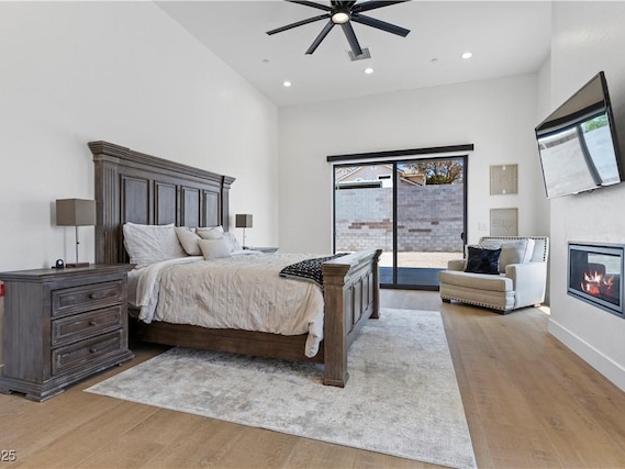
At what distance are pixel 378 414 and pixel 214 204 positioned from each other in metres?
3.76

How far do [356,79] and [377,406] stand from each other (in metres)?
5.22

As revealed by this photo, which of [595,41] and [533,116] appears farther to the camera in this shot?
[533,116]

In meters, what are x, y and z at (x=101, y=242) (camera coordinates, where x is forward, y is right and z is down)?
(3.12, -1.93, 0.07)

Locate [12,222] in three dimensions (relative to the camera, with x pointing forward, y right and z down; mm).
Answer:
(2444, -2160, -88)

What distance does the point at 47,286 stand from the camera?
2.16 metres

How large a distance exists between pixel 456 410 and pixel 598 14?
3.22 meters

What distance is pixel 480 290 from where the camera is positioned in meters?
4.69

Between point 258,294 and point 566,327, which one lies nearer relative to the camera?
point 258,294

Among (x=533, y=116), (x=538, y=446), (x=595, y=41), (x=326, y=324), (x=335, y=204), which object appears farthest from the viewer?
(x=335, y=204)

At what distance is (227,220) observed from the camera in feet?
17.4

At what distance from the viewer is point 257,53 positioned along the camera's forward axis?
194 inches

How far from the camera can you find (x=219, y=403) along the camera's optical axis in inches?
82.4

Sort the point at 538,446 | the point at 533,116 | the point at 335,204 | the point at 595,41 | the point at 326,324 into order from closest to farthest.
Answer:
the point at 538,446
the point at 326,324
the point at 595,41
the point at 533,116
the point at 335,204

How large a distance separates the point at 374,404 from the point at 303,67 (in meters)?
4.91

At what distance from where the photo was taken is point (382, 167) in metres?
6.63

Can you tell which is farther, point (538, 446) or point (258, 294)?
point (258, 294)

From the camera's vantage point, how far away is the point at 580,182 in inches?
115

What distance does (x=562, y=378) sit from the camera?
8.33 feet

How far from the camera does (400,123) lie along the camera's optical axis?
6293mm

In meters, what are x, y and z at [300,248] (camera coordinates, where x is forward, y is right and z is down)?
(6.98, -0.25, 0.29)

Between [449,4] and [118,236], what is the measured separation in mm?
4306

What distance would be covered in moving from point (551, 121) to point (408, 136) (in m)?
3.11
